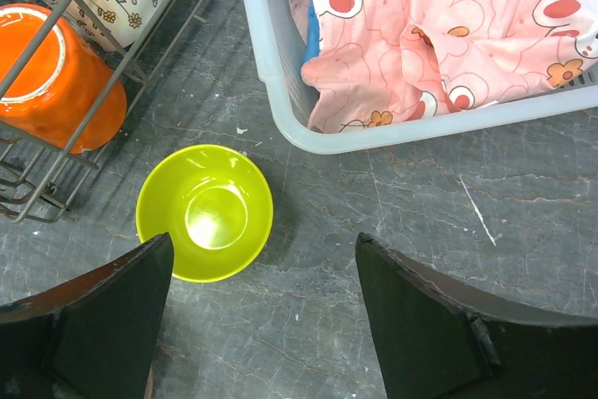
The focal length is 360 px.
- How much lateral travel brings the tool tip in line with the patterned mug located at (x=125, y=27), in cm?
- left 11.7 cm
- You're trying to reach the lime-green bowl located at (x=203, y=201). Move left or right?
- left
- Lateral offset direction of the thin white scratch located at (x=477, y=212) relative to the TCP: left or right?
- right
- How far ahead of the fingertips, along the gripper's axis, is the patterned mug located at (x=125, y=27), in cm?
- 22.0 cm
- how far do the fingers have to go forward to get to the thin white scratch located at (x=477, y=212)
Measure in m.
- 0.114 m
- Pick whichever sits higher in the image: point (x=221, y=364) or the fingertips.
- the fingertips
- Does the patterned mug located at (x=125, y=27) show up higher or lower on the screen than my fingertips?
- higher
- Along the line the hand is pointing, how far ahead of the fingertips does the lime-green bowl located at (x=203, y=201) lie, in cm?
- 13.0 cm
